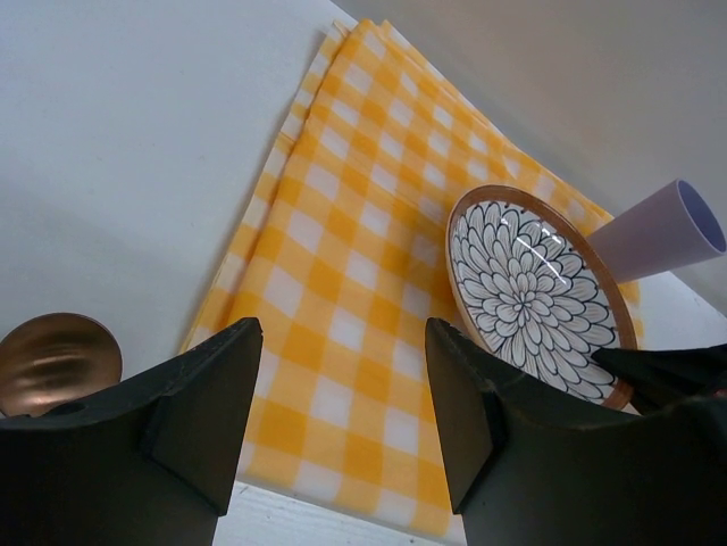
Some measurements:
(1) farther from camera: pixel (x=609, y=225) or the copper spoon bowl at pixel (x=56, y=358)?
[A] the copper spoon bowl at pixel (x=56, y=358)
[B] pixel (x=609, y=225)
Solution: B
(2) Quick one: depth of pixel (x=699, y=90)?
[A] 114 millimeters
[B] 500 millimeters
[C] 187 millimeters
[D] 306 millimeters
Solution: B
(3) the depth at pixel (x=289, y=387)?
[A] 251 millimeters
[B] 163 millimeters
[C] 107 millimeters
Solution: A
